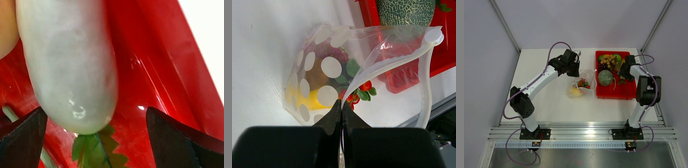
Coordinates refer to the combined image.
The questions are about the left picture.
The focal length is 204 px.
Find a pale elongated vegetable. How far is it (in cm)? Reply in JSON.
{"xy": [66, 46], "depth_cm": 10.7}
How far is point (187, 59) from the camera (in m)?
0.159
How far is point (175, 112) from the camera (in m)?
0.174
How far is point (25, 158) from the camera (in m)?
0.107
